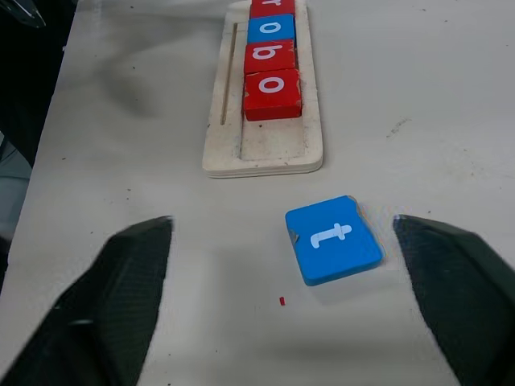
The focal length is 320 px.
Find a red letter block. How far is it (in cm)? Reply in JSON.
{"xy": [272, 92], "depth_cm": 17.9}
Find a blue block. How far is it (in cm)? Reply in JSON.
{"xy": [335, 244], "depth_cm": 12.4}
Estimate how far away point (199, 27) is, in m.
0.247
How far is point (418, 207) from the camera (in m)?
0.138
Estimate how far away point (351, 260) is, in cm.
11.9
